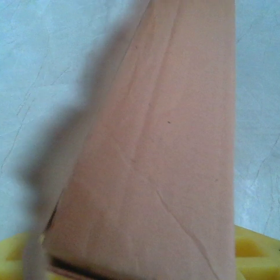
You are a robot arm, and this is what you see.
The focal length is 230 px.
The distance between the lens and the spot at (85, 48) is 0.222 m.
Taking depth into account, the spot at (3, 231) and the spot at (269, 192) are 0.205 m apart.
In the depth comparison of the spot at (239, 88) and the spot at (269, 192), the closer one is the spot at (269, 192).
The range offset of the spot at (102, 13) beyond the spot at (107, 88) is 0.033 m.
Seen from the camera, the spot at (30, 180) lies at a depth of 0.170 m.
From the look of it, the spot at (3, 231) is 0.155 m from the camera.
